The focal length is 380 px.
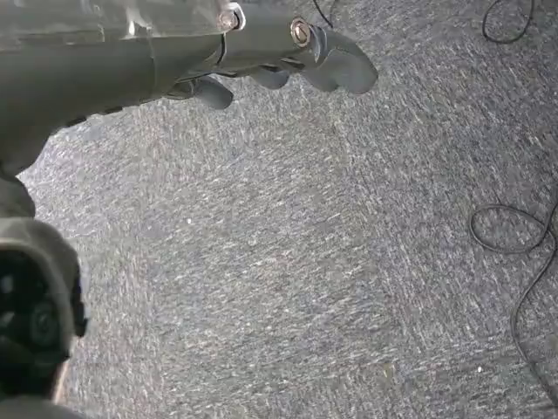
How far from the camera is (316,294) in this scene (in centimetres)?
60.1

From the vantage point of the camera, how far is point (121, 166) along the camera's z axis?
2.921 feet

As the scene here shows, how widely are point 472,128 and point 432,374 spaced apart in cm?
36.2

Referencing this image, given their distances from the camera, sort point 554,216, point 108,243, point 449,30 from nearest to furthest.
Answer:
point 554,216
point 449,30
point 108,243

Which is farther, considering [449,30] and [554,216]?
[449,30]

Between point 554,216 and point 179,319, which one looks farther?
point 179,319

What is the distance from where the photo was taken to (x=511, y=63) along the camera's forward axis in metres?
0.56

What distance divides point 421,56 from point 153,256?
637mm

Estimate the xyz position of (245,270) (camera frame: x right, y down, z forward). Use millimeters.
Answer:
(-60, 109, 673)

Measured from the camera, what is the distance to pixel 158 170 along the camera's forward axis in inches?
32.88

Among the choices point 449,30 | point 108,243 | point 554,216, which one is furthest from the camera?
point 108,243

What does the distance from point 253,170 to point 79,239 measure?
486mm

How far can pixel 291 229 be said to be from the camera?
653 millimetres

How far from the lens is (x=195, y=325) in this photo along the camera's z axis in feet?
2.26

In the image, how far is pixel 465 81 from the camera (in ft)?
1.92

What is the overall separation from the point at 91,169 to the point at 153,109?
22.4cm

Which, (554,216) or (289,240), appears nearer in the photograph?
(554,216)

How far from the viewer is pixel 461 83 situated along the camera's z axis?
586 millimetres

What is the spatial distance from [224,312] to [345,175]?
1.057ft

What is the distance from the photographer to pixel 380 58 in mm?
664

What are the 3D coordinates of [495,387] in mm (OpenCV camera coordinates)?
(273, 224, 460)

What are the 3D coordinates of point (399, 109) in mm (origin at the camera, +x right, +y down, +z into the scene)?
(202, -167, 621)

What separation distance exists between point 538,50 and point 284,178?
442 millimetres
